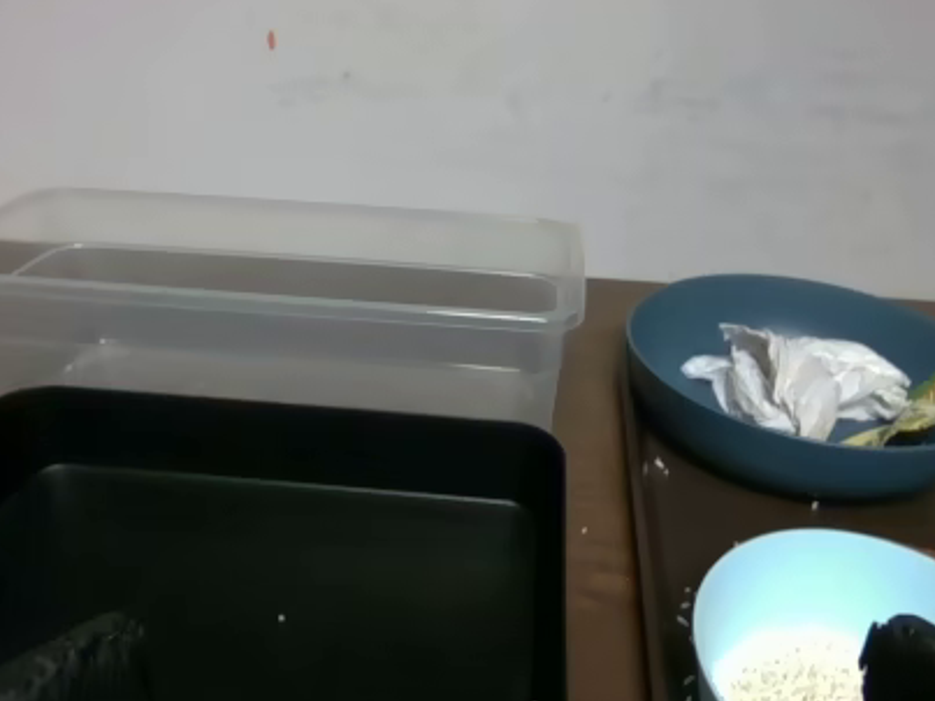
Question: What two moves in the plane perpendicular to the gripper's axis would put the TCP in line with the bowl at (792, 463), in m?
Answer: Go 0.135 metres right and 0.115 metres down.

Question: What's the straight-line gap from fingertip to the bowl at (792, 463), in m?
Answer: It measures 0.294 metres.

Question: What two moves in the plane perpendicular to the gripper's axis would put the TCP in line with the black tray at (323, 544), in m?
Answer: Move 0.081 metres left and 0.137 metres down.

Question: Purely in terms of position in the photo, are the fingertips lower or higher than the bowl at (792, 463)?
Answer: In the photo, the fingertips appear lower than the bowl at (792, 463).

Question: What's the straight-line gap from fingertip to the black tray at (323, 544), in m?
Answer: It measures 0.256 metres.

